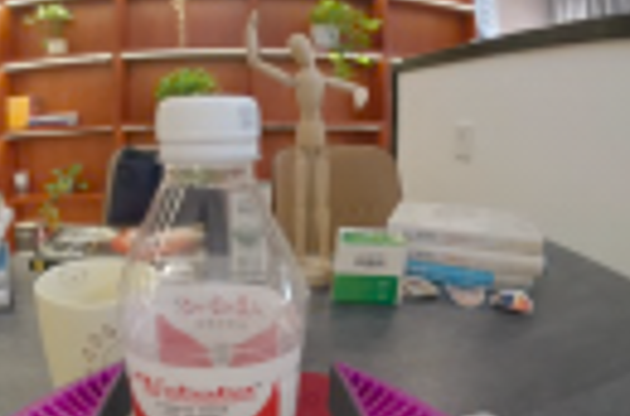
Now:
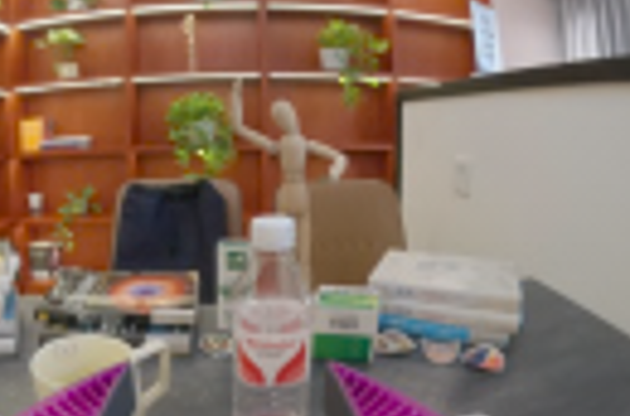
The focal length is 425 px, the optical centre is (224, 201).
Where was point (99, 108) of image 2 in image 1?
[87, 85]
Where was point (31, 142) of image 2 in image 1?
[17, 120]
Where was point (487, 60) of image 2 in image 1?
[485, 29]
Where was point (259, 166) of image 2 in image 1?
hidden
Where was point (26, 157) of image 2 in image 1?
[12, 136]
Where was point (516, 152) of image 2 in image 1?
[519, 113]
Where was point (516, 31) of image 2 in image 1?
[507, 14]
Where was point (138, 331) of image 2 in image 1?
hidden
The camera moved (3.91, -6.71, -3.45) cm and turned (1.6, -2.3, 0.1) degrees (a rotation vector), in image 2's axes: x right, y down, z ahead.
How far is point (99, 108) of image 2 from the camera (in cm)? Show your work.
Match in image 1: (87, 85)
Lens distortion: too large to triangulate
Depth by eye ≈ 258.3 cm
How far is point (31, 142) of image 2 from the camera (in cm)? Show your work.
Match in image 1: (17, 120)
Lens distortion: too large to triangulate
Depth by eye ≈ 248.1 cm
